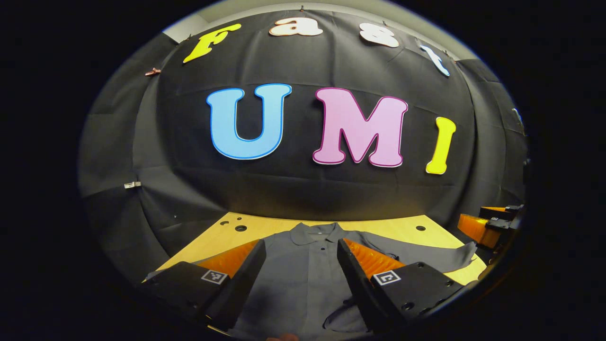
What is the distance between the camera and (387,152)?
1.606 feet

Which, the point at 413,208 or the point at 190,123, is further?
the point at 413,208

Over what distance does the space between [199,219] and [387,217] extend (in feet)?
3.25

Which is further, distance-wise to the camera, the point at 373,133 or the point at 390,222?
the point at 390,222

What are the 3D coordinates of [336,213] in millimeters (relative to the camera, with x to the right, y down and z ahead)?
(150, 200, 638)

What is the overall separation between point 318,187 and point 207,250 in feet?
1.68

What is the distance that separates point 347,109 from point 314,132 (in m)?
0.15

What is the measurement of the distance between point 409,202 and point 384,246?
29.2 centimetres

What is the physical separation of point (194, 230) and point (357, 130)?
0.97 metres

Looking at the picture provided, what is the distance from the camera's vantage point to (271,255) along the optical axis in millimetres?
426

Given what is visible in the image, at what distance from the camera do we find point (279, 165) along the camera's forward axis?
55.1 centimetres

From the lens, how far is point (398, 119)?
1.464 ft

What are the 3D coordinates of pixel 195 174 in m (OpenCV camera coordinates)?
(-0.511, 0.005, 0.589)

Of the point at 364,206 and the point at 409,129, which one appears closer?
the point at 409,129

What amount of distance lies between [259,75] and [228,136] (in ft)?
0.96

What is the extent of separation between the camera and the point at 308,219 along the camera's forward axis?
67.7 cm

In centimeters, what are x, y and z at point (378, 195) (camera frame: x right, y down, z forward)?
(31.4, 10.4, 57.5)

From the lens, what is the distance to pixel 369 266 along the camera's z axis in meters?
0.09

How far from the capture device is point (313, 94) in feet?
1.48

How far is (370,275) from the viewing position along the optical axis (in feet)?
0.24

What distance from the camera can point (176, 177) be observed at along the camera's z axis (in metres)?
0.59
